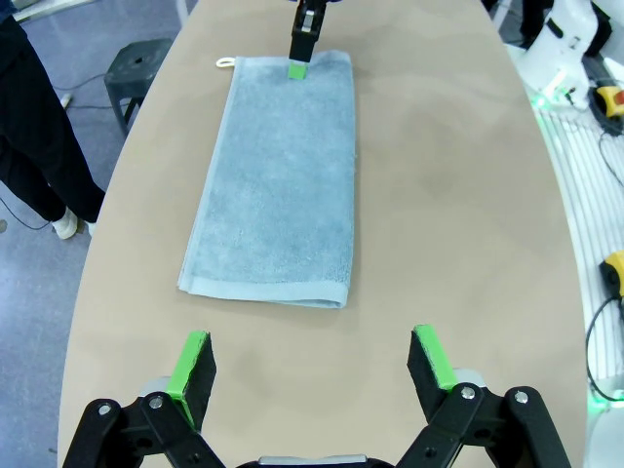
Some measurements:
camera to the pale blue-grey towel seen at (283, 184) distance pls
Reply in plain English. The distance from the camera to the pale blue-grey towel seen at (283, 184) is 38.7 cm.
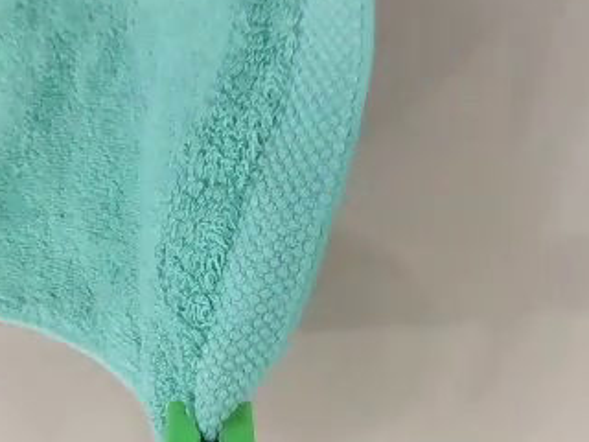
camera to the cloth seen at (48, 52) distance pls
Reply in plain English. The distance from the camera to the cloth seen at (48, 52) is 23.0 cm.
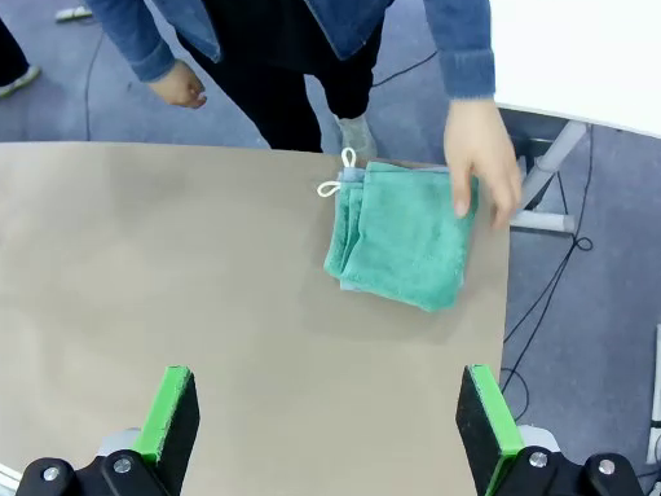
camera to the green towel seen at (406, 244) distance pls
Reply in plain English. The distance from the camera to the green towel seen at (406, 244) is 62.4 cm.
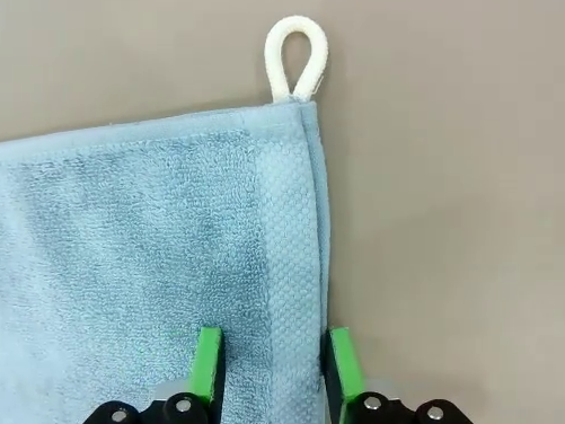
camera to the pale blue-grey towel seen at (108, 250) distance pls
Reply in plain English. The distance from the camera to the pale blue-grey towel seen at (108, 250) is 14.8 cm.
